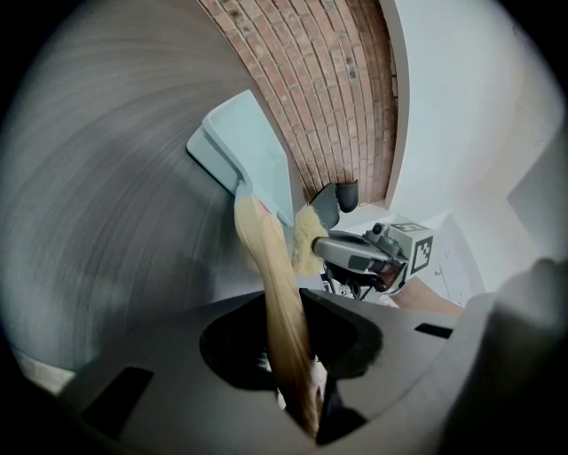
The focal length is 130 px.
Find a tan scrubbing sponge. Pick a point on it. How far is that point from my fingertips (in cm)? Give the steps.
Where the fingertips would meet: at (295, 287), depth ≈ 11.0 cm
Tan scrubbing sponge: at (308, 227), depth ≈ 16.4 cm
Ahead = object depth - fingertip depth = 16.4 - 11.0 = 5.4 cm
Right of the fingertips ≈ 1.9 cm
Down from the fingertips ≈ -5.0 cm
Distance = √(ahead² + right² + down²) = √(5.4² + 1.9² + (-5.0)²) = 7.6 cm
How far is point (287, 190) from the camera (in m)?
0.222
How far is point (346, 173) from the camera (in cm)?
88.5
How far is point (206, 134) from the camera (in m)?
0.091
